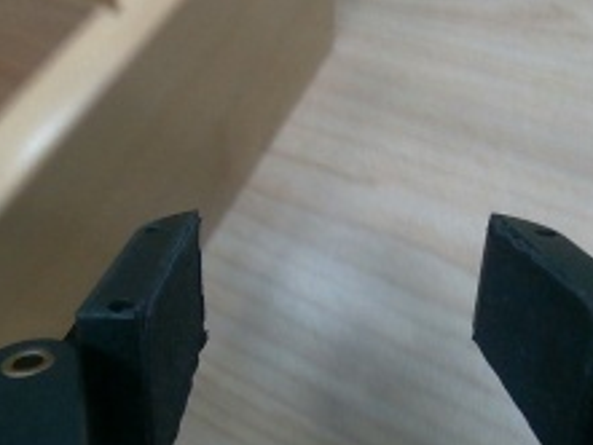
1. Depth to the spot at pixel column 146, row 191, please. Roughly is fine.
about 0.13 m
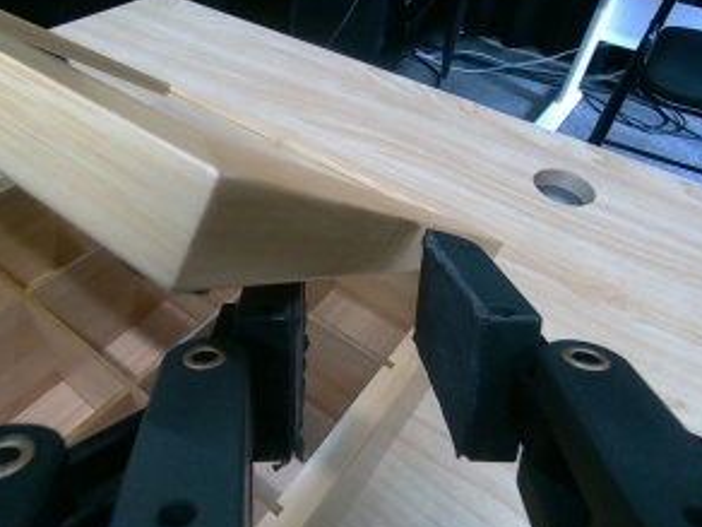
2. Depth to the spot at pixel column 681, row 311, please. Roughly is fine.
about 0.35 m
